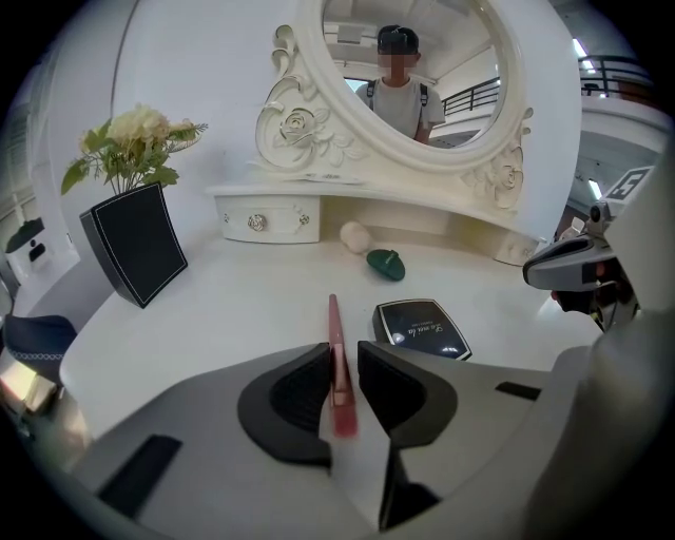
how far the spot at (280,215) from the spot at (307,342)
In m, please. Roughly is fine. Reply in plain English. Roughly 0.17 m.
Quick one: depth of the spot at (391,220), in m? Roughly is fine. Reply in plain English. That's 0.34 m.
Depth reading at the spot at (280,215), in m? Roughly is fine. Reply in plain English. It's roughly 0.21 m from the lens.
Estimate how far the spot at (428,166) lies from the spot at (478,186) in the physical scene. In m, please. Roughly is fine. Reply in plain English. Best guess: 0.16 m.
